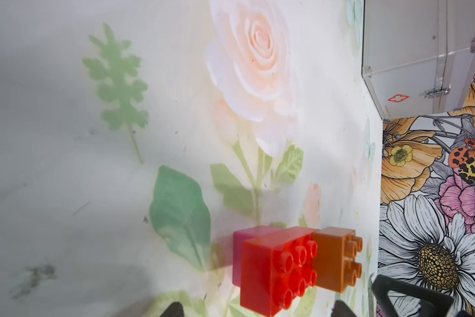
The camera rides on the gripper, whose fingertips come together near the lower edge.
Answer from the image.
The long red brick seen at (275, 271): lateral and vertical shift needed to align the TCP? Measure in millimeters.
Right 7 mm, then up 6 mm
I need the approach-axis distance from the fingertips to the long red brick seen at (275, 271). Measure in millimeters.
17 mm
